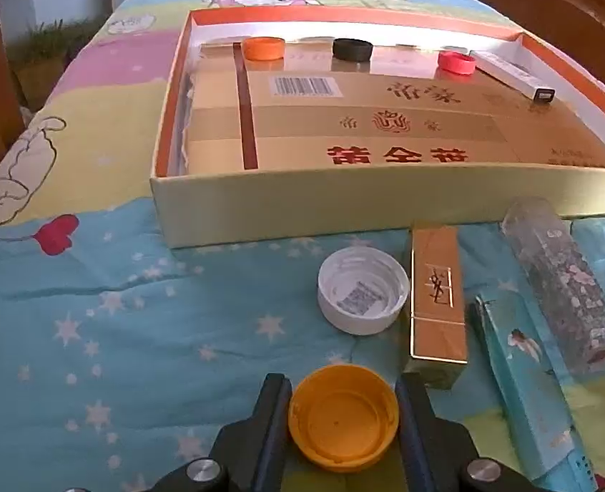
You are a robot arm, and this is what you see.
the point at x=395, y=290 vs the point at x=528, y=205 nearer camera ... the point at x=395, y=290
est. distance the point at x=74, y=15 to the point at x=28, y=420 ... 2.04 metres
farther target (the point at x=28, y=420, the point at x=468, y=317) ... the point at x=468, y=317
the point at x=528, y=205 → the point at x=395, y=290 length ... 0.08 metres
the point at x=111, y=242 distance to camera ... 0.17 metres
depth to the point at x=484, y=229 ... 0.18 metres
the point at x=468, y=317 / the point at x=111, y=242 distance ... 0.14 metres
depth to the point at x=74, y=15 ... 1.56 metres
